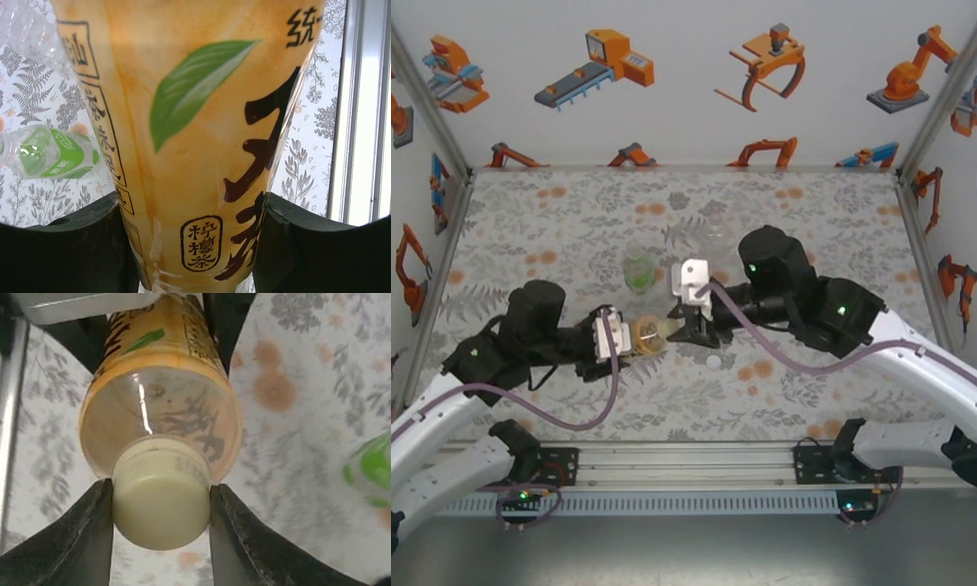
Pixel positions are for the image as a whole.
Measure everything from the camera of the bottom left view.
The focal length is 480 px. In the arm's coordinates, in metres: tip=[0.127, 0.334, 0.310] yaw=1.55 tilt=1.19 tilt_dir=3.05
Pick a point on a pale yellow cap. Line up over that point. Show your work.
Pale yellow cap: pixel (161, 497)
Where the gripper would land: (161, 493)
Gap right in the picture ~ -0.001 m
Gap up in the picture ~ -0.003 m
Picture right, in the arm's axes = (cos(yaw), sin(yaw)) = (cos(1.55), sin(1.55)) = (0.021, 1.000)
Picture up, in the arm's axes = (-sin(yaw), cos(yaw)) = (-1.000, 0.021)
Move = gap right * picture right + gap up * picture up = -0.001 * (0.021, 1.000) + (-0.003) * (-1.000, 0.021) = (0.003, -0.001) m
Target = tip + move = (0.127, 0.334) + (0.003, -0.001) = (0.130, 0.333) m
Length of the move = sqrt(0.003**2 + (-0.001)**2) = 0.003 m
Lined up to begin with (within 0.02 m)? 0.003 < 0.02, so yes
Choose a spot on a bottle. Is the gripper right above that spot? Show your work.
Bottle: pixel (159, 391)
Where the gripper would land: (161, 493)
Gap right in the picture ~ 0.000 m
Gap up in the picture ~ 0.036 m
Picture right, in the arm's axes = (cos(yaw), sin(yaw)) = (cos(1.55), sin(1.55)) = (0.021, 1.000)
Picture up, in the arm's axes = (-sin(yaw), cos(yaw)) = (-1.000, 0.021)
Move = gap right * picture right + gap up * picture up = 0.000 * (0.021, 1.000) + 0.036 * (-1.000, 0.021) = (-0.036, 0.001) m
Target = tip + move = (0.127, 0.334) + (-0.036, 0.001) = (0.091, 0.335) m
Length of the move = sqrt((-0.036)**2 + 0.001**2) = 0.036 m
Lined up (within 0.02 m)? 0.036 >= 0.02, so no
